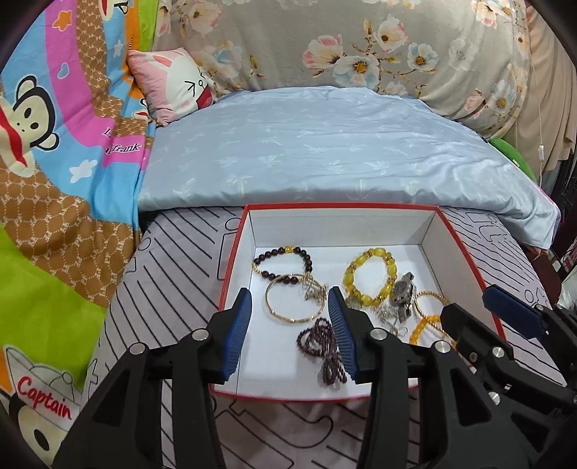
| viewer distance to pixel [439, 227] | 22.2 centimetres |
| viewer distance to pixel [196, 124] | 57.4 centimetres |
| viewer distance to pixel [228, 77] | 80.7 centimetres |
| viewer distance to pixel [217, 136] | 47.2 centimetres |
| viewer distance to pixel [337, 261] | 25.4 centimetres |
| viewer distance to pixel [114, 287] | 26.6 centimetres |
